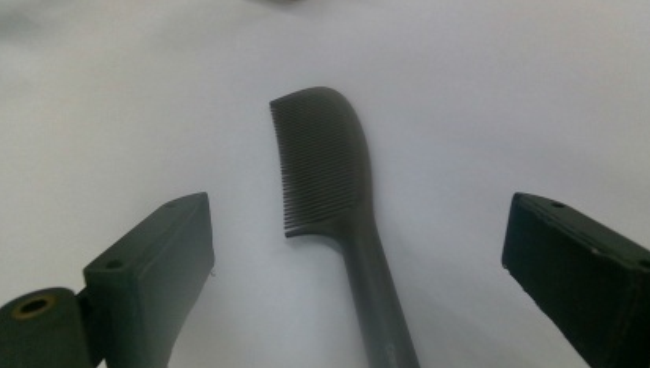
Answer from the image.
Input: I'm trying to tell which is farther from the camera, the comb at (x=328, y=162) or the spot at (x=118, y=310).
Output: I'd go with the comb at (x=328, y=162).
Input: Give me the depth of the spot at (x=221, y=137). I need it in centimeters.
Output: That's 22.7 cm.
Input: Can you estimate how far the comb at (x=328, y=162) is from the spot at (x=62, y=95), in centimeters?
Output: 24.8 cm or so.
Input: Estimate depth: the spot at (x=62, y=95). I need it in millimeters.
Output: I'd say 285 mm.
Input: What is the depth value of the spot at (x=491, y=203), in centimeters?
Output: Somewhere near 17.0 cm.
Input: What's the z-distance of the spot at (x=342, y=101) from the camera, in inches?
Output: I'd say 8.6 in.
